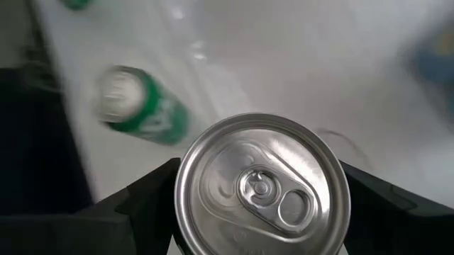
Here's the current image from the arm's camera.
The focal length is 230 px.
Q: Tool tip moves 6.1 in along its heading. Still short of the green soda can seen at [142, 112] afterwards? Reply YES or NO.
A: NO.
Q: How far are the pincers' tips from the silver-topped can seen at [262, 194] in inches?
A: 1.2 in.
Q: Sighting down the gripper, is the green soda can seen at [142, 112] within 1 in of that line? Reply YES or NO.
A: NO.
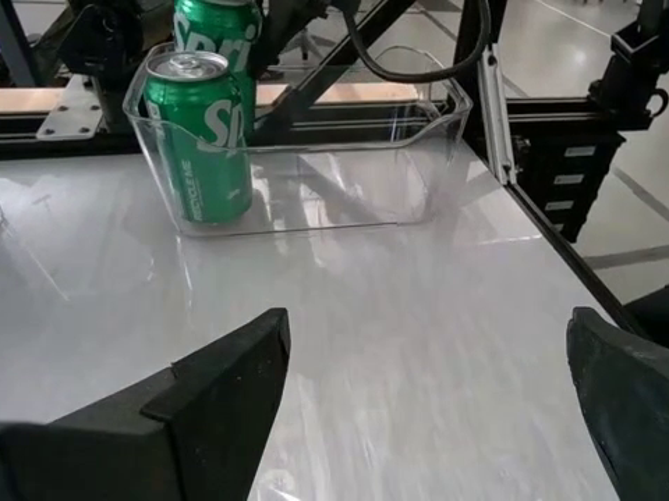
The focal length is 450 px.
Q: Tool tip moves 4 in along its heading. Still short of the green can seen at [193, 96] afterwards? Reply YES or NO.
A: YES.
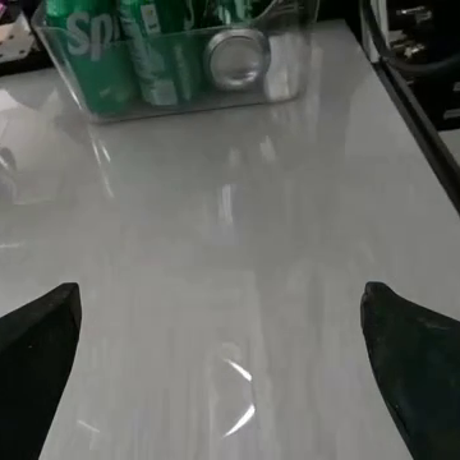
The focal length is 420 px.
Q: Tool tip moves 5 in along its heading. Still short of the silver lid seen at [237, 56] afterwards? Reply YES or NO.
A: YES.
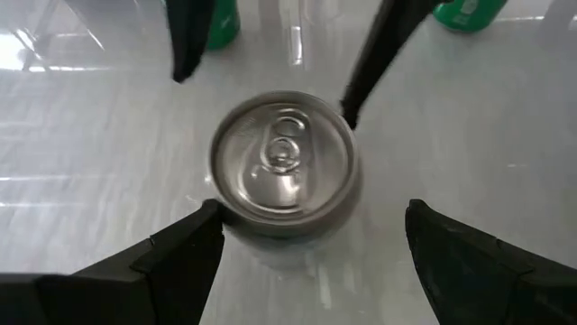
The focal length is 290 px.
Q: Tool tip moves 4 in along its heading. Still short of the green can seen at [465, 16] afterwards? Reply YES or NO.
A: YES.
